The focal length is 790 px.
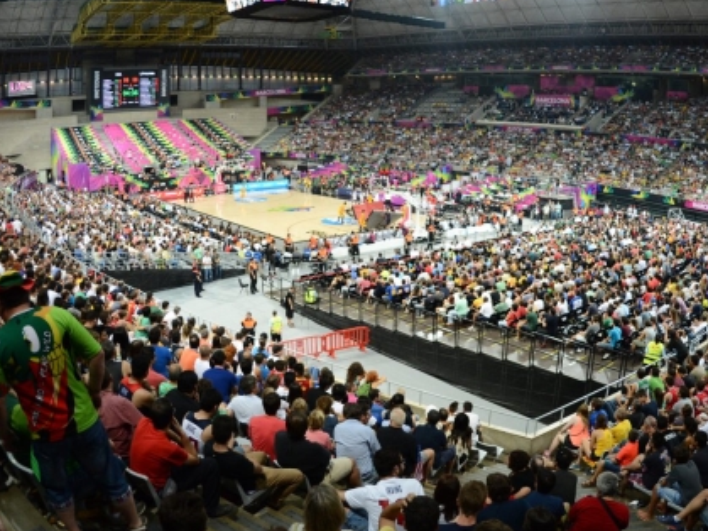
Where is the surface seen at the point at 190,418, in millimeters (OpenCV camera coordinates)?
(-1367, 1283, 6756)

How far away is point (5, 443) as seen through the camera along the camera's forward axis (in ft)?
16.1

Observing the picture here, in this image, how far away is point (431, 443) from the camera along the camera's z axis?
781 centimetres

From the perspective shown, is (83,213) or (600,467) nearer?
(600,467)

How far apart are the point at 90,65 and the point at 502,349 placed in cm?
5062

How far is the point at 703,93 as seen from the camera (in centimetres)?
4847

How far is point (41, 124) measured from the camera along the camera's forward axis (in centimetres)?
5651

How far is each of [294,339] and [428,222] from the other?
15501 mm

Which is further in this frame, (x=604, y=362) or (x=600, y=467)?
(x=604, y=362)

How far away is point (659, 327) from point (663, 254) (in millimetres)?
6853

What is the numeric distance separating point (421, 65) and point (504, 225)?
32.5 m

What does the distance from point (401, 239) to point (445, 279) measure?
11167 millimetres

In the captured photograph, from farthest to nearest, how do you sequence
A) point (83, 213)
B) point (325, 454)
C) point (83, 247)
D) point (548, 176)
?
point (548, 176) → point (83, 213) → point (83, 247) → point (325, 454)

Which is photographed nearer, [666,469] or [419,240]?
[666,469]

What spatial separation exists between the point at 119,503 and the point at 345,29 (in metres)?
65.5

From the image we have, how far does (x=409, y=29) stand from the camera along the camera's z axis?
62.7 meters

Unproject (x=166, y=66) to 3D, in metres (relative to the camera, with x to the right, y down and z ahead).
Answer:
(-14.45, -15.37, 62.39)

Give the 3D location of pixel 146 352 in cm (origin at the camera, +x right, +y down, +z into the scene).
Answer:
(-189, 80, 738)

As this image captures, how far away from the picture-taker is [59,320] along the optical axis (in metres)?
4.44

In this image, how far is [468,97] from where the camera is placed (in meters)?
60.8

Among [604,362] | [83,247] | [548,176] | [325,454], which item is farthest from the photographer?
[548,176]

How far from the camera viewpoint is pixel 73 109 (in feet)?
196

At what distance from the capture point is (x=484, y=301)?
1872 centimetres
